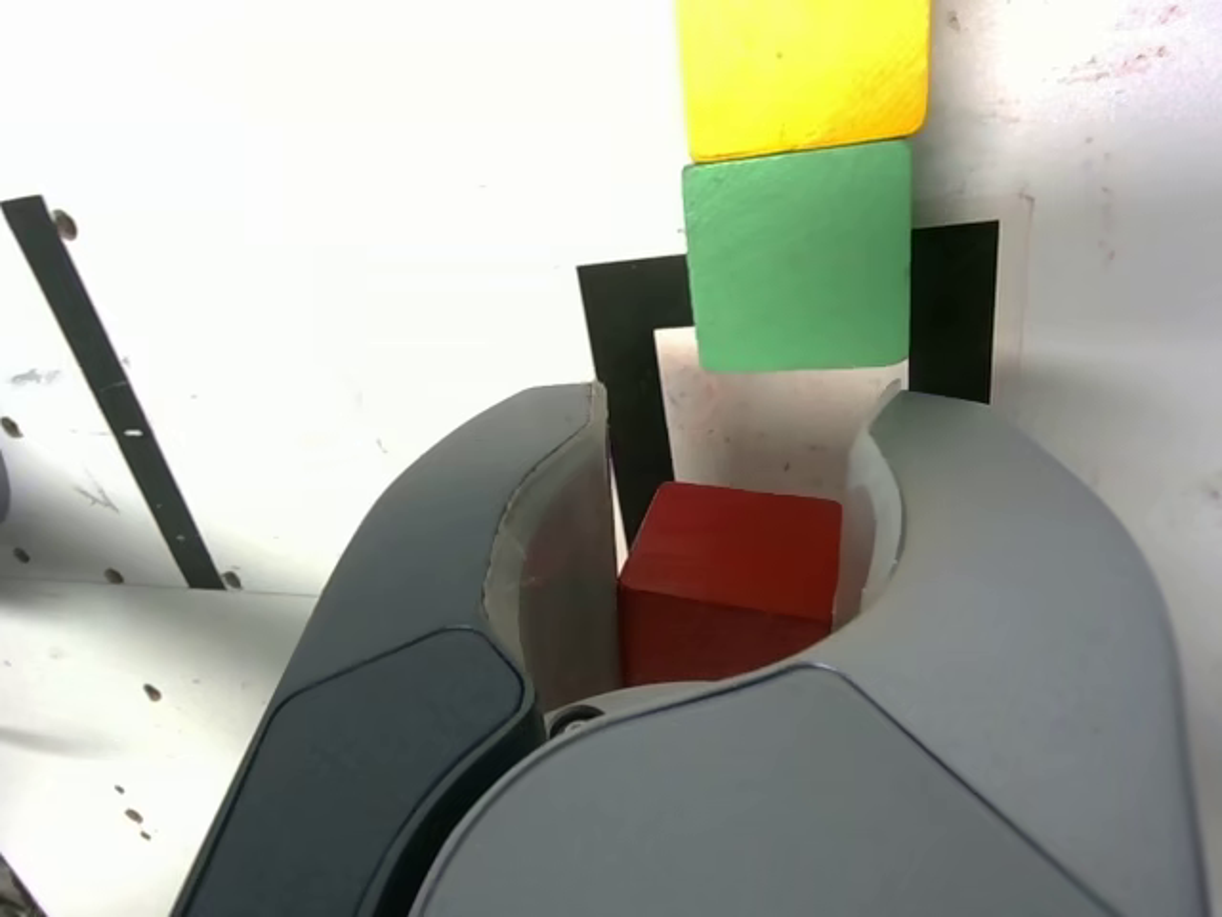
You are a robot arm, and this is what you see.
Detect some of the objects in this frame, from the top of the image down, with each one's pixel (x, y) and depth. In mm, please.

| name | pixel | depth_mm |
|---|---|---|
| yellow block | [762, 77] | 125 |
| green block | [797, 260] | 137 |

